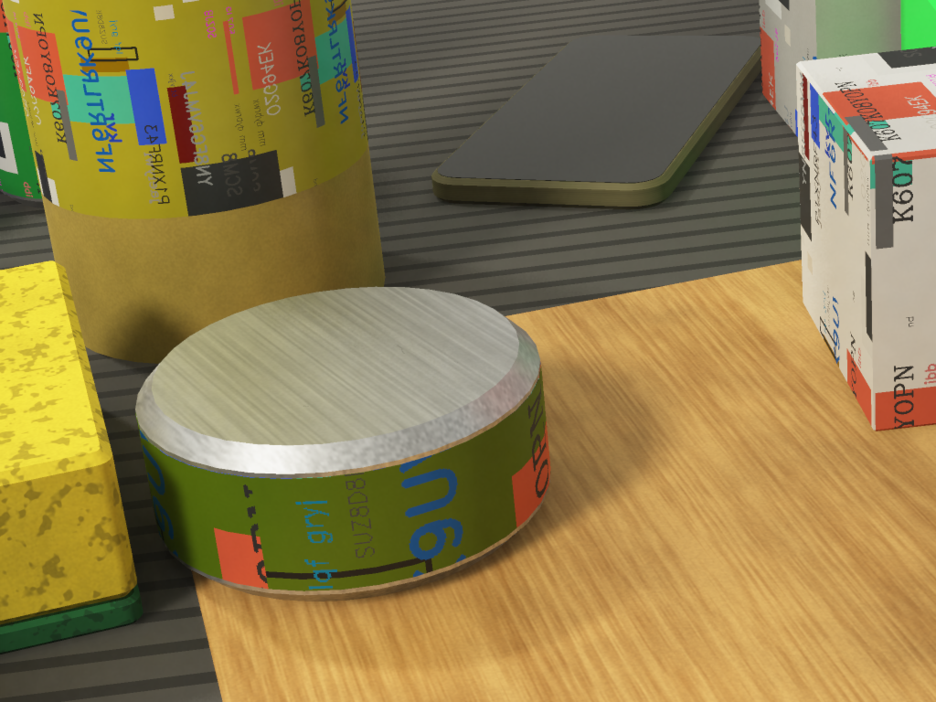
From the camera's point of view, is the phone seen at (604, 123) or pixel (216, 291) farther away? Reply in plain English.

That's the phone seen at (604, 123).

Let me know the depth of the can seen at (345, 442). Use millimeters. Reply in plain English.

372 mm, roughly.

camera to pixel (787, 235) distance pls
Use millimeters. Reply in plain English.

Its depth is about 540 mm.

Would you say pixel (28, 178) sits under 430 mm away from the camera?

no

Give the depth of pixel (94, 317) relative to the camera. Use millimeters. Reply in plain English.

Looks like 507 mm.

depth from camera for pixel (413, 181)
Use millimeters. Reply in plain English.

Depth: 611 mm.

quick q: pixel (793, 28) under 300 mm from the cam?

no

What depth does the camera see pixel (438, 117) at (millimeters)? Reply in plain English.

Maybe 668 mm.

